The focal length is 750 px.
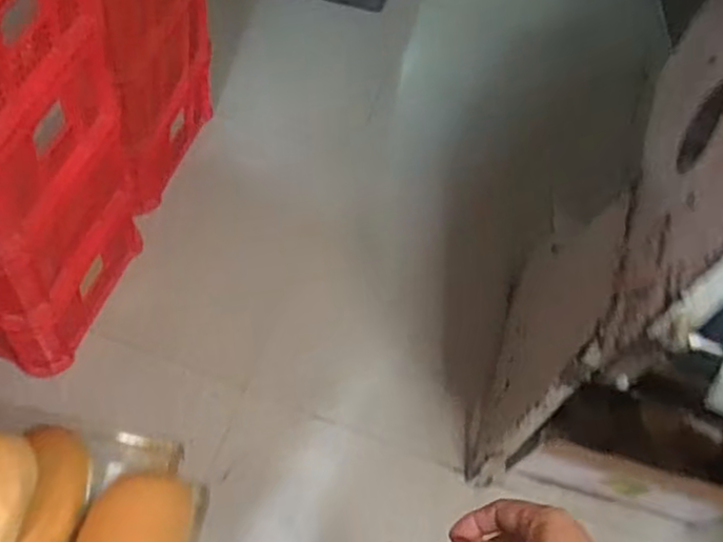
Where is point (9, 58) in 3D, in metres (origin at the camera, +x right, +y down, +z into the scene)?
(-0.410, -0.248, 0.862)

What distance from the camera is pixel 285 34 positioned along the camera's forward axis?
174.7cm

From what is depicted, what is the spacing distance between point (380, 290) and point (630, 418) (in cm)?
48.2

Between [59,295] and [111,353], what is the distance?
18.2 cm

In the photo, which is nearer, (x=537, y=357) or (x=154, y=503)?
(x=154, y=503)

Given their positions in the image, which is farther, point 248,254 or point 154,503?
point 248,254

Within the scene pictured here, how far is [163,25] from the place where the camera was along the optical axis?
1.23 m

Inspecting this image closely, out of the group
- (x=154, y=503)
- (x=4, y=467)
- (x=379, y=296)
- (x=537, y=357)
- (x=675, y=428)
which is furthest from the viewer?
(x=379, y=296)

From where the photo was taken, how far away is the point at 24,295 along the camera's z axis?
3.502 feet

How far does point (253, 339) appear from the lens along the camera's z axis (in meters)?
1.35

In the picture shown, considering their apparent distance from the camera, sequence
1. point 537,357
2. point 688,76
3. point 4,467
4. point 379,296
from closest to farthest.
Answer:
1. point 4,467
2. point 688,76
3. point 537,357
4. point 379,296

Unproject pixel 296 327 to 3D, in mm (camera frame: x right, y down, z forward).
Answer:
(-121, 105, 1359)

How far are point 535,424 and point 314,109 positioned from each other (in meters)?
0.99

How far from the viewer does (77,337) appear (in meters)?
1.28

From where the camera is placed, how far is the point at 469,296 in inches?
60.37

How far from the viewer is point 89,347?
1.30 metres

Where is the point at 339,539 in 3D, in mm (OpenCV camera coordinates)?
(-36, 431, 1181)

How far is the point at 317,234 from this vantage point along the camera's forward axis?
145.7 cm

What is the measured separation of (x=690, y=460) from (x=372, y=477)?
0.51 m

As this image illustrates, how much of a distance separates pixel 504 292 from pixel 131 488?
100.3 cm

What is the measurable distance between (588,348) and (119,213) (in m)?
0.81

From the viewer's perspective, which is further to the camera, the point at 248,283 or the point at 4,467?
the point at 248,283

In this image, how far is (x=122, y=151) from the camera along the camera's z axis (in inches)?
47.51
